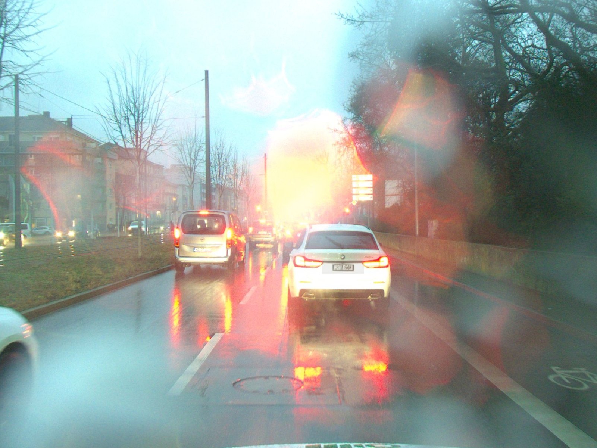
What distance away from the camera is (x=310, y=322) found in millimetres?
9855

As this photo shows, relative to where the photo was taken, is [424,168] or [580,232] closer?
[580,232]

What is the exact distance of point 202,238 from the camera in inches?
685

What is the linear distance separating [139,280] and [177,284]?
1032 mm

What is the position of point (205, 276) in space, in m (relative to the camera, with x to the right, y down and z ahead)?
(-2.64, 1.42, 17.31)

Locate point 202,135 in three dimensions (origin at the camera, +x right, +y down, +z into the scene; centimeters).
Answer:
(-498, -437, 3131)

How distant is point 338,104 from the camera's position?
2057 inches

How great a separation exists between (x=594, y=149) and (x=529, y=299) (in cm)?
498

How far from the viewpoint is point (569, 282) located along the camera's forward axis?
10887mm

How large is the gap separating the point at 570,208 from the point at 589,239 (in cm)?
80

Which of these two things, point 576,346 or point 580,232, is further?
point 580,232

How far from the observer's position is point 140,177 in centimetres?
2138

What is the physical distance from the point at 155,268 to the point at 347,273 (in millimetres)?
8865

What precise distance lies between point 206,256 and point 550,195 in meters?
9.49

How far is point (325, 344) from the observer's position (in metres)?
9.82

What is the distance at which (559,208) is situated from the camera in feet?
48.9

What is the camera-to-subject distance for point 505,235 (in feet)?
61.0

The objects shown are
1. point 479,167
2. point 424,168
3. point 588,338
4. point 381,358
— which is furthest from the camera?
point 424,168

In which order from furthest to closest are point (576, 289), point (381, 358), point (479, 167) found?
1. point (479, 167)
2. point (576, 289)
3. point (381, 358)

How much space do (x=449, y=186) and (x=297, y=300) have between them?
1524 centimetres

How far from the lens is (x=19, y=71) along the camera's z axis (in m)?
11.0

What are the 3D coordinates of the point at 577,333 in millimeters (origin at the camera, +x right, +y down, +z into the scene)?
(3974, 1488, 8460)
